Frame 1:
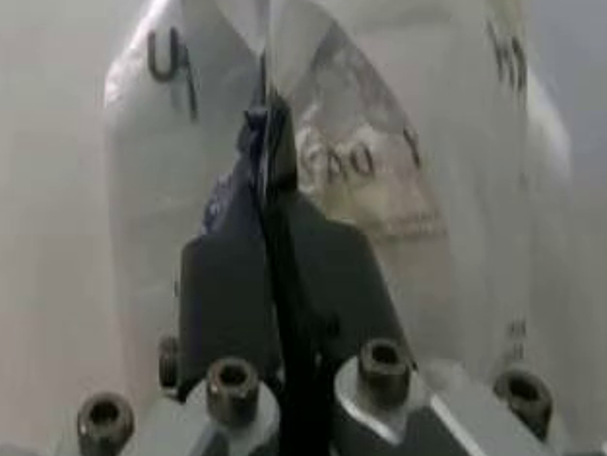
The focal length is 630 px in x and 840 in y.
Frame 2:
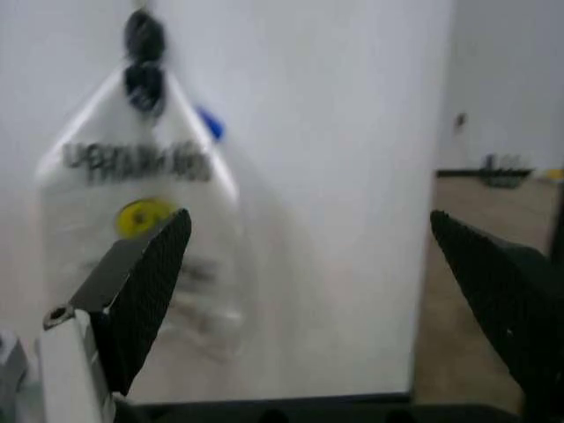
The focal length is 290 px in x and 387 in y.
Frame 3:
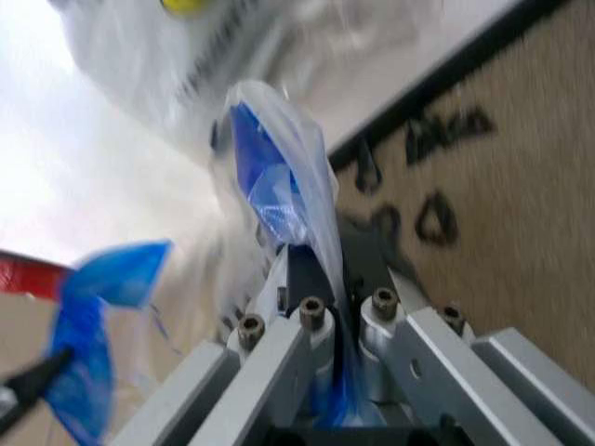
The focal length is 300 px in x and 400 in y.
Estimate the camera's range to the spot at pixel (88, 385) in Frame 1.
63.3cm.
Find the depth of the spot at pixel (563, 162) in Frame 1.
37.0cm.
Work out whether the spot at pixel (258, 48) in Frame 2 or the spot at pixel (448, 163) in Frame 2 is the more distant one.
The spot at pixel (448, 163) in Frame 2.
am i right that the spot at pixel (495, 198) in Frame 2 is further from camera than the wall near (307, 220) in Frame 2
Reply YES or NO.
YES.
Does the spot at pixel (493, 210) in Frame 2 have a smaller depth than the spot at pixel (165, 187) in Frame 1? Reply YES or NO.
NO.
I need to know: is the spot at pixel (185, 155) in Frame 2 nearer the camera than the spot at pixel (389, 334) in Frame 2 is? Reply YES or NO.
YES.
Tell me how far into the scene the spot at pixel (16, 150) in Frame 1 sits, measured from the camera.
59.7cm.
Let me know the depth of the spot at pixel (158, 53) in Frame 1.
46.4cm.
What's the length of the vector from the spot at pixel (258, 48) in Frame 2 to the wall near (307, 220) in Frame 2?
24.1cm.
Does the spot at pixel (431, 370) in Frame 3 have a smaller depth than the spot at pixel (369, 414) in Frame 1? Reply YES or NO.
YES.
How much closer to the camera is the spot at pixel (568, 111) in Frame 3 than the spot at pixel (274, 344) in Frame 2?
22.4cm.
